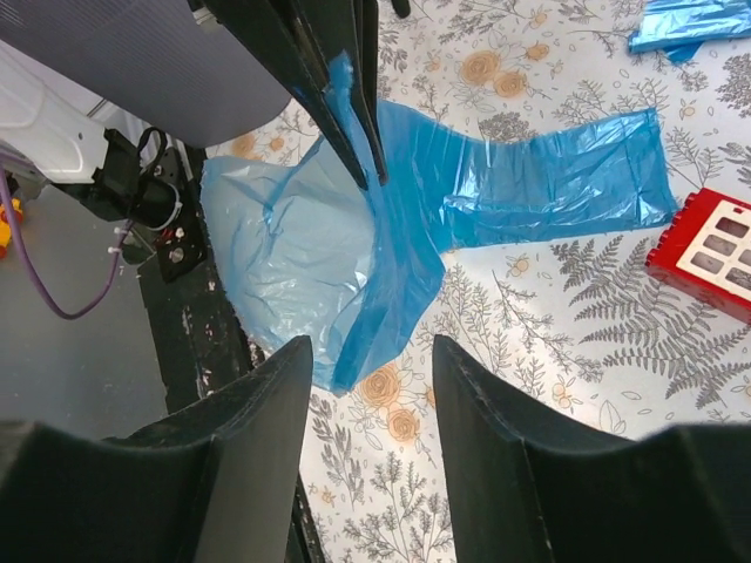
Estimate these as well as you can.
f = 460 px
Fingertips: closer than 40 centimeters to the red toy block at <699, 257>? yep
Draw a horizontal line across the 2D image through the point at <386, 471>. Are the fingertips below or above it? In the 2D image, the fingertips are above the point at <386, 471>.
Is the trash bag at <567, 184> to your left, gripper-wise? nope
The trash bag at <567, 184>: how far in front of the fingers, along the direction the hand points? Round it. The trash bag at <567, 184> is 0.23 meters ahead.
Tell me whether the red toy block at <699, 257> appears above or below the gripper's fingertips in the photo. The red toy block at <699, 257> appears above the gripper's fingertips in the photo.
